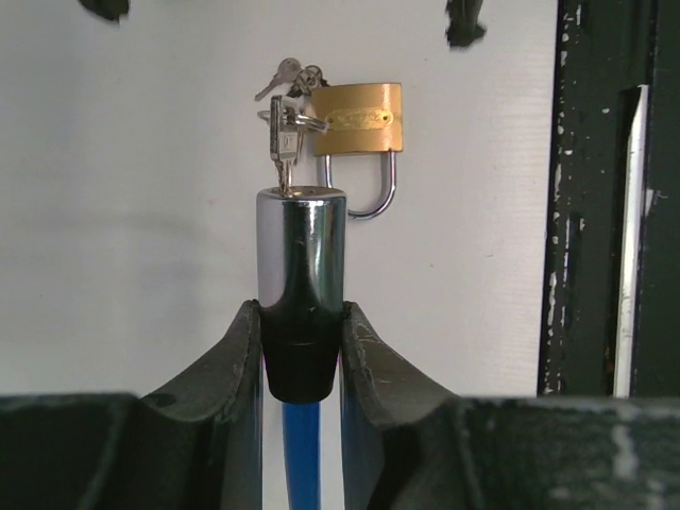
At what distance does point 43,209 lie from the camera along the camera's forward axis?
0.373 meters

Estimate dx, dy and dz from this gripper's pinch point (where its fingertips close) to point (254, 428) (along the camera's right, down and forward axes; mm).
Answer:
(-7, 18, -54)

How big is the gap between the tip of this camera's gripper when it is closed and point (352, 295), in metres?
0.212

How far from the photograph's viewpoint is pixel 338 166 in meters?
0.356

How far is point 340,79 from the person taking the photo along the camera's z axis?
0.354 m

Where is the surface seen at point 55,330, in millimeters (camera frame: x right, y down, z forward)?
(-245, 66, 375)

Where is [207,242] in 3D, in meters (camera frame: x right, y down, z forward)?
(-0.108, -0.010, 0.365)

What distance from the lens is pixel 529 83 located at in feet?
1.136

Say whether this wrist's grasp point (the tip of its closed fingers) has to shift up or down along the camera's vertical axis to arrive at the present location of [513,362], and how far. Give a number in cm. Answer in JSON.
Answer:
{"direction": "down", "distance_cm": 6.3}

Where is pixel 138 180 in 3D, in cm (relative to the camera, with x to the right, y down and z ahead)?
(-16.7, -6.2, 36.7)

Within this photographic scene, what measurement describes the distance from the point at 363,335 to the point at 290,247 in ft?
0.095

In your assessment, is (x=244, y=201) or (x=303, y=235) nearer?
(x=303, y=235)

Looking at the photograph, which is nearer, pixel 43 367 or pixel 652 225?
pixel 652 225

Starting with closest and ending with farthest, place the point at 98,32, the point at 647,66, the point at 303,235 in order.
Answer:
the point at 303,235 → the point at 647,66 → the point at 98,32

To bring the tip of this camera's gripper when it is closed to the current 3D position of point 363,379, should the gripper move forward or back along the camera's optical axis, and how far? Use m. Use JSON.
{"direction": "back", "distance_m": 0.063}

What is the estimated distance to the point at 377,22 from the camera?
35.1 centimetres

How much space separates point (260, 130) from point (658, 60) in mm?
292

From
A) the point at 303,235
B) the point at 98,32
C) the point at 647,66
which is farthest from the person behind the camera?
the point at 98,32

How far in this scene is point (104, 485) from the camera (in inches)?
1.35

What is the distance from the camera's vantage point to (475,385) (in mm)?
356

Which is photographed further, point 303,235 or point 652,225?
point 652,225

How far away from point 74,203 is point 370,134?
0.253 metres

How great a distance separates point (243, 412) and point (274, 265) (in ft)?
0.155

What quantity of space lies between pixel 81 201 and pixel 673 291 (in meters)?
0.464

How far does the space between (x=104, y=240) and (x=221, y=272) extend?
10.5 centimetres

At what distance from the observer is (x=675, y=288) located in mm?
341

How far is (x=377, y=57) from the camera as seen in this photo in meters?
0.352
